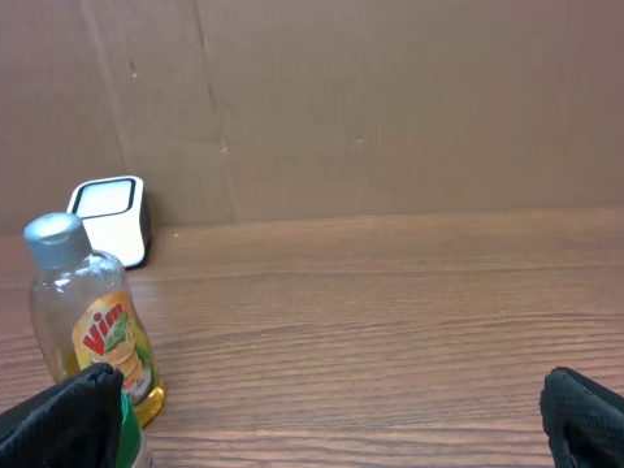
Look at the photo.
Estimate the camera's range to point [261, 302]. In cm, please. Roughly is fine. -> 45
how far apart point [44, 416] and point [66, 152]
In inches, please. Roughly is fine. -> 26
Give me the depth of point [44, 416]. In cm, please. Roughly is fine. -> 7
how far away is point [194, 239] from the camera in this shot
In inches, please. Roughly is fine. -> 24
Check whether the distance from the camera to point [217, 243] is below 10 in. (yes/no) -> No
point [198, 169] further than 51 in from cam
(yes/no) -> No
